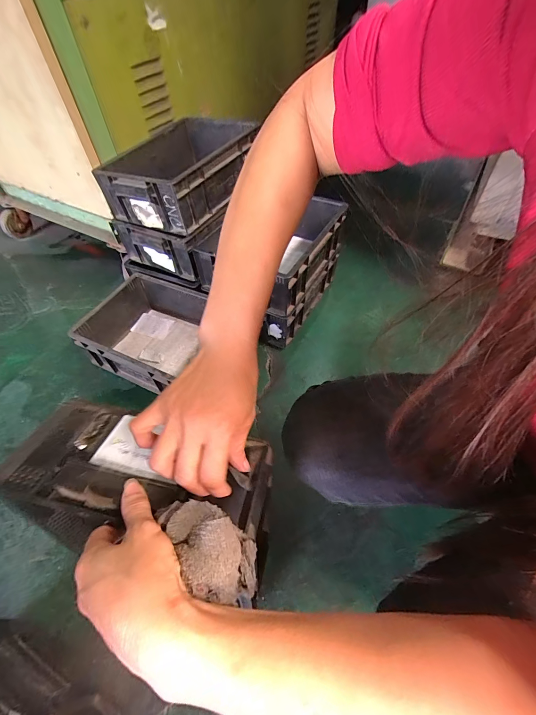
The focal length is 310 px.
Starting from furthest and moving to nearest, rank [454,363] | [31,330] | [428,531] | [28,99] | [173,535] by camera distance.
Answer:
1. [31,330]
2. [28,99]
3. [428,531]
4. [454,363]
5. [173,535]

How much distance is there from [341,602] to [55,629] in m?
0.454

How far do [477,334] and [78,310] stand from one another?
1.015m

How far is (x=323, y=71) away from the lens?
25.4 centimetres

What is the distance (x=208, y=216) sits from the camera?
74.4cm

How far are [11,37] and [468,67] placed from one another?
31.79 inches

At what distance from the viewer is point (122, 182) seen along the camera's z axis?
26.75 inches

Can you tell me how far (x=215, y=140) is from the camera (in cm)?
89.6

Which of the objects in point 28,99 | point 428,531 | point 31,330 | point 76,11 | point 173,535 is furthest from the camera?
point 31,330

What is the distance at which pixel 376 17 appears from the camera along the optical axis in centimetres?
21.9

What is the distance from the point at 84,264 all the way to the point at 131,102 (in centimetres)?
49.9

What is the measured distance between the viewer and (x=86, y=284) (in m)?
1.006

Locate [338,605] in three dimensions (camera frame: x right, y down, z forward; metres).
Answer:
(0.110, 0.390, 0.465)

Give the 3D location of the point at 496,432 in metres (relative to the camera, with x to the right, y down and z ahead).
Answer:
(0.152, 0.051, 0.209)

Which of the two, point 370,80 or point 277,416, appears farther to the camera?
point 277,416

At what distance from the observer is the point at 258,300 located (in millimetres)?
263

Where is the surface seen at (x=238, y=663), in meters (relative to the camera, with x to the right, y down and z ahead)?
(-0.014, 0.148, 0.140)

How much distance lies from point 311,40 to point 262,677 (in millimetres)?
1763

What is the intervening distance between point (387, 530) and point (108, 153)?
49.53 inches

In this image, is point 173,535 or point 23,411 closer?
point 173,535

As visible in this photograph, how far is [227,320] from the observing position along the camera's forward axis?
0.256 meters

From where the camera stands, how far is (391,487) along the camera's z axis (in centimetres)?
32.2

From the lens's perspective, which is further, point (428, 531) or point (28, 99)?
point (28, 99)
